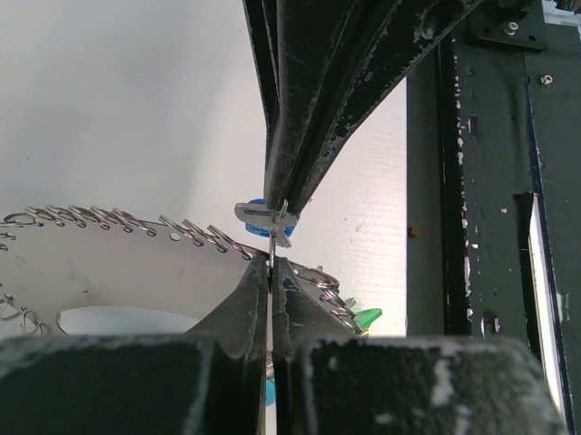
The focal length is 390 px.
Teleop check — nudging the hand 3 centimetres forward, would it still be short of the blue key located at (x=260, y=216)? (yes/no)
No

